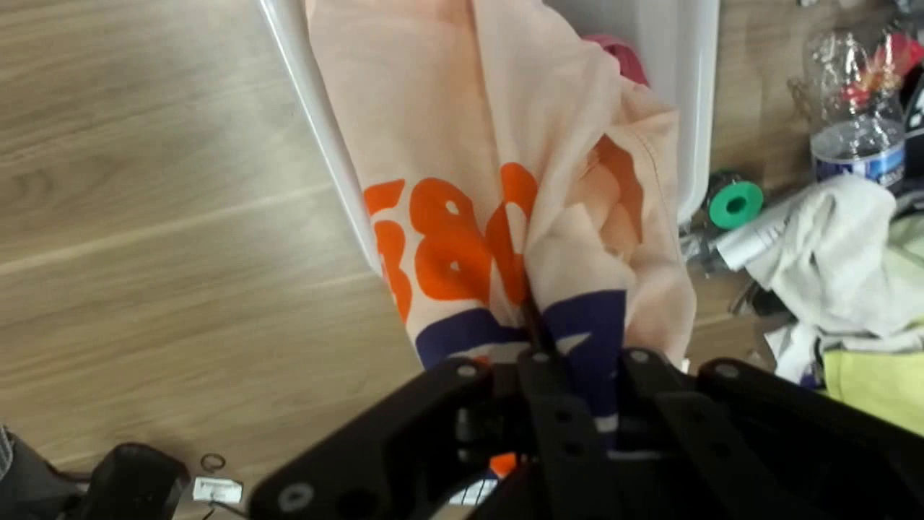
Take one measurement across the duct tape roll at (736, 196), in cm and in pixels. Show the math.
Actual span ≈ 5.2 cm
Edges: (728, 229), (740, 176)
Span in pixels = sqrt((740 - 728)^2 + (229 - 176)^2) = 54 px
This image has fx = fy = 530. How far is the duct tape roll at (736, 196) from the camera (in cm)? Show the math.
Depth = focal length * actual span / span in pixels = 530 * 5.2 / 54 = 51.0 cm
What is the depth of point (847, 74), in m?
0.43
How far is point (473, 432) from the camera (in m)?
0.12
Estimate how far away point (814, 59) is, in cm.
43.8
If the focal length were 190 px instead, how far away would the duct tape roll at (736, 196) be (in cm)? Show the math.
Depth = focal length * actual span / span in pixels = 190 * 5.2 / 54 = 18.3 cm
